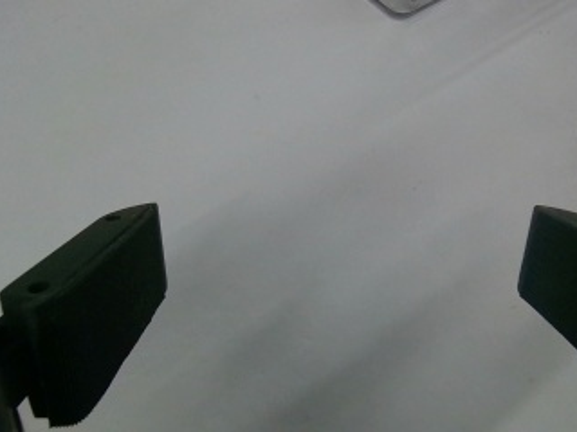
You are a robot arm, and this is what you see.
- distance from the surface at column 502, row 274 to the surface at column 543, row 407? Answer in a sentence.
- The surface at column 543, row 407 lies at a distance from the surface at column 502, row 274 of about 1.7 inches.
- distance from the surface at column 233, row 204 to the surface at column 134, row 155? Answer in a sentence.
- The surface at column 134, row 155 lies at a distance from the surface at column 233, row 204 of about 2.0 inches.
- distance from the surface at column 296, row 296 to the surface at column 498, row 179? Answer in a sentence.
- The surface at column 498, row 179 lies at a distance from the surface at column 296, row 296 of about 3.6 inches.
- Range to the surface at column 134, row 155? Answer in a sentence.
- The surface at column 134, row 155 has a depth from the camera of 6.6 inches.
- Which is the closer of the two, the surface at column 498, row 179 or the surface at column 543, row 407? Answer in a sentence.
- In the depth comparison of the surface at column 498, row 179 and the surface at column 543, row 407, the closer one is the surface at column 543, row 407.
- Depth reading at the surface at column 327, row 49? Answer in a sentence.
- The camera depth at the surface at column 327, row 49 is 7.4 inches.
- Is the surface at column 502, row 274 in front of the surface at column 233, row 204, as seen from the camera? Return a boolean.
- True
